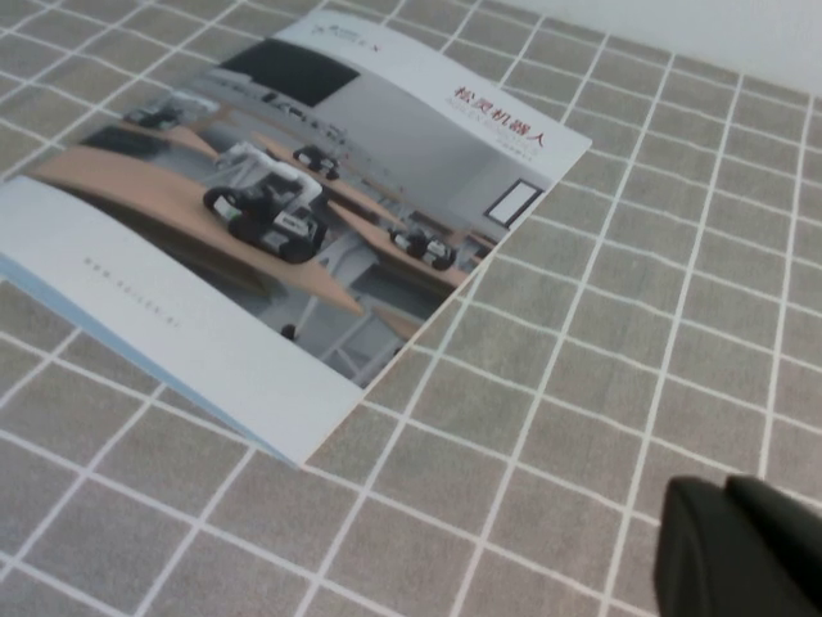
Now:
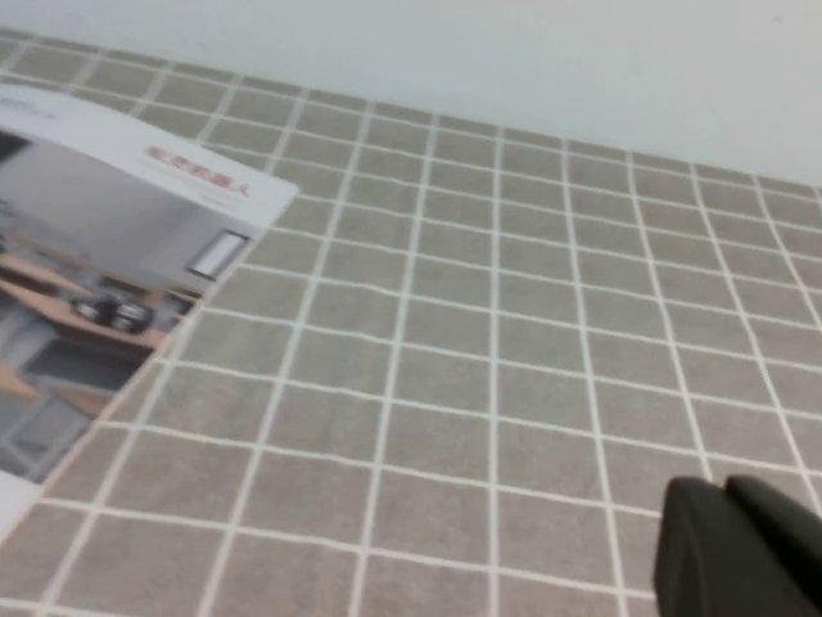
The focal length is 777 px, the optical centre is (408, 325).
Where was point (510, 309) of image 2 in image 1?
[801, 302]
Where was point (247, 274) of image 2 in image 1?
[537, 226]
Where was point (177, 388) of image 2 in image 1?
[472, 326]
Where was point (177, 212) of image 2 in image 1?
[480, 156]
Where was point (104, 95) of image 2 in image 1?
[421, 30]
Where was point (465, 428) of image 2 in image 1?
[737, 416]
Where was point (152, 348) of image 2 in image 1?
[453, 286]
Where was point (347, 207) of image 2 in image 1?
[637, 168]
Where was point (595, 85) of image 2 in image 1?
out of view
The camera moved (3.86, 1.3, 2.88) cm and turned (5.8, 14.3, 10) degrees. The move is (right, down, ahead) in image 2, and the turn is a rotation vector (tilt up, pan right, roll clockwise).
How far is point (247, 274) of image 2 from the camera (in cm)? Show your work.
In image 1: (537, 226)
Lens distortion: small
Without the rotation = (537, 226) rotated by (-5.8, -14.3, -10) degrees = (330, 302)
Disparity in x = 330 - 247 = 83 px
Pixels from centre = 330 - 408 = -78 px
Depth = (focal length * move right - pixels from centre * move ahead) / disparity = (777 * 3.86 - (-78) * 2.88) / 83 = (2999.22 - (-224.64)) / 83 = 3223.86 / 83 = 38.8 cm
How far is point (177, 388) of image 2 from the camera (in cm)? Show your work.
In image 1: (472, 326)
Lens distortion: small
Without the rotation = (472, 326) rotated by (-5.8, -14.3, -10) degrees = (284, 411)
Disparity in x = 284 - 177 = 107 px
Pixels from centre = 284 - 408 = -124 px
Depth = (focal length * move right - pixels from centre * move ahead) / disparity = (777 * 3.86 - (-124) * 2.88) / 107 = (2999.22 - (-357.12)) / 107 = 3356.34 / 107 = 31.4 cm
